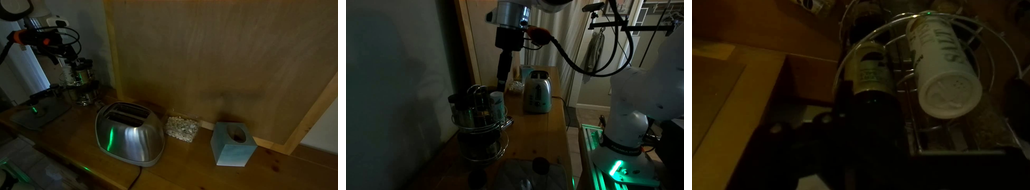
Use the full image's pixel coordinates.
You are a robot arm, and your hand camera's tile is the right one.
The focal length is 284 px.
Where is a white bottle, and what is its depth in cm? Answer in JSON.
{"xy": [941, 63], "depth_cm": 18.1}
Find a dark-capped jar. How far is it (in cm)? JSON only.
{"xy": [872, 74], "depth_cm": 21.0}
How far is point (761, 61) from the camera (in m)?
0.407
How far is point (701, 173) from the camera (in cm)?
26.1
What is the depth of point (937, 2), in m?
0.314
